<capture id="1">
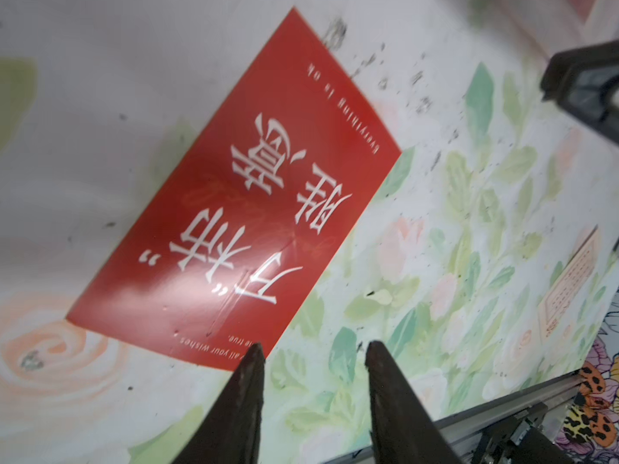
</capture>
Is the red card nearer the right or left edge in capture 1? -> left
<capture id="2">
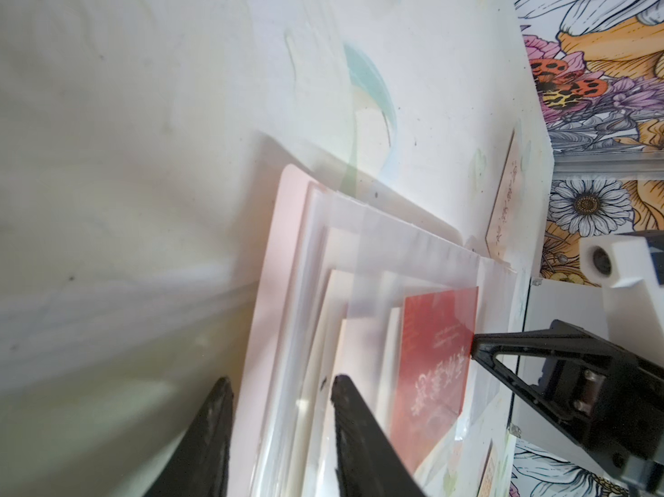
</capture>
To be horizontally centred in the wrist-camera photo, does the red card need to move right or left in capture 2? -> left
